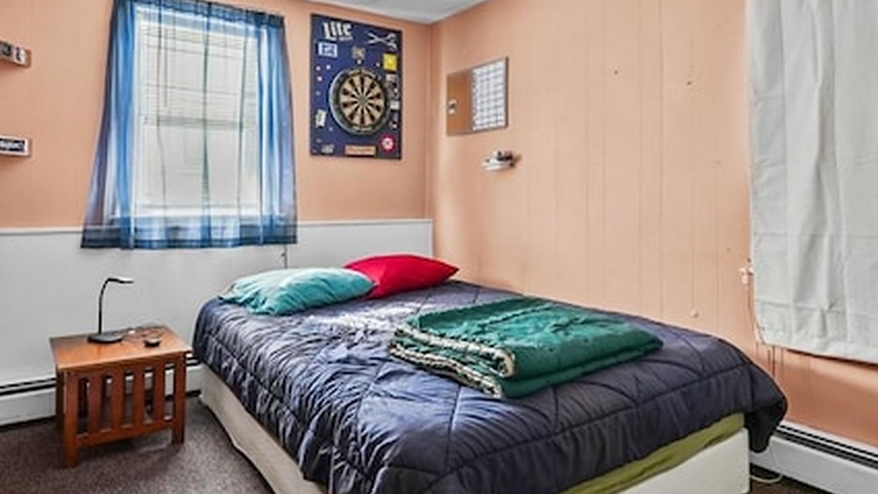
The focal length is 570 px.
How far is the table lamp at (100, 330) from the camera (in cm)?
289.3
